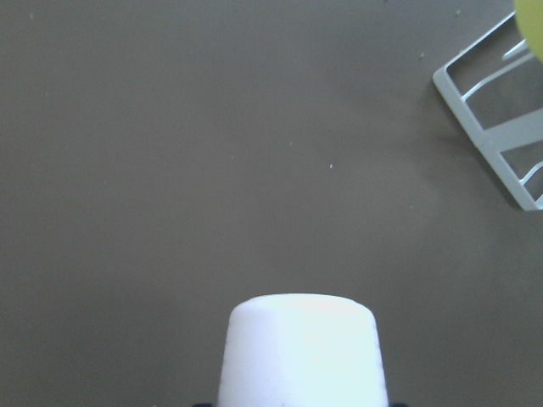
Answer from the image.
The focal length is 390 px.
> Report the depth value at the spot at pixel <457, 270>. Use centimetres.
approx. 29.4 cm
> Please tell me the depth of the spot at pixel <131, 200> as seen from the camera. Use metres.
approx. 0.253 m
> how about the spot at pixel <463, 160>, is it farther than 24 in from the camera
no
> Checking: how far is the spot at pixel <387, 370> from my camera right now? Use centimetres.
approx. 27.9 cm
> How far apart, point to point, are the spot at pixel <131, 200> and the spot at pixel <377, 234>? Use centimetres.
approx. 17.0 cm
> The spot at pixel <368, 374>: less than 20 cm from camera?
yes
